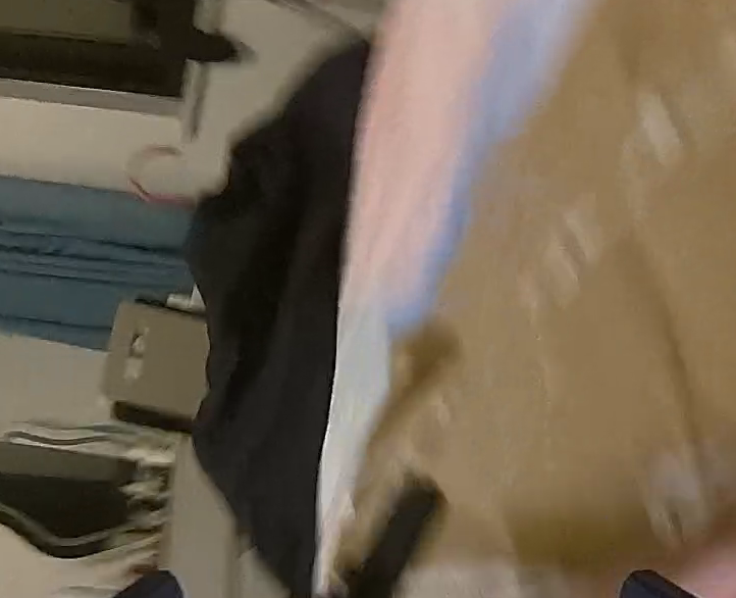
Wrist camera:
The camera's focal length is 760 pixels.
1. Along the viewing direction, how far away is the surface at (x=391, y=243)?
A. 0.6 meters B. 1.2 meters
A
2. What depth does the camera see the surface at (x=1, y=327) at?
A. 2.1 meters B. 3.3 meters C. 1.3 meters D. 0.8 meters
A
3. Is it the surface at (x=248, y=563) or the surface at (x=86, y=313) that's farther from the camera?
A. the surface at (x=248, y=563) B. the surface at (x=86, y=313)
B
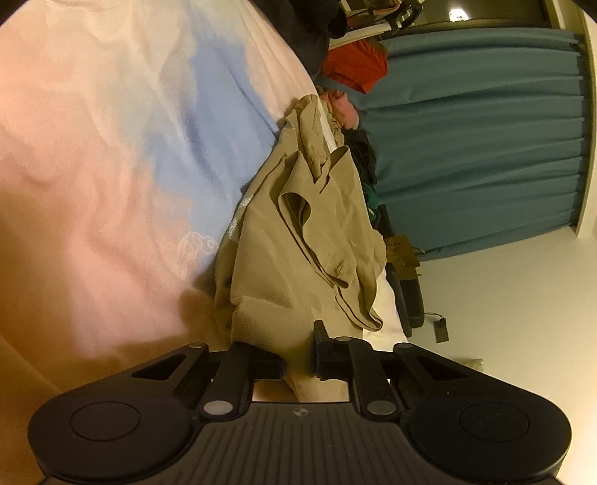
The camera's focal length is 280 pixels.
4. Along the viewing direction, how far away is the surface at (x=409, y=233)?
A. 3.1 meters B. 1.9 meters
B
5. What depth does the camera see the surface at (x=512, y=265) at?
A. 1.1 meters B. 1.6 meters
B
6. Is it the surface at (x=378, y=132) or the surface at (x=317, y=459) that's farther from the camera?
A. the surface at (x=317, y=459) B. the surface at (x=378, y=132)
B
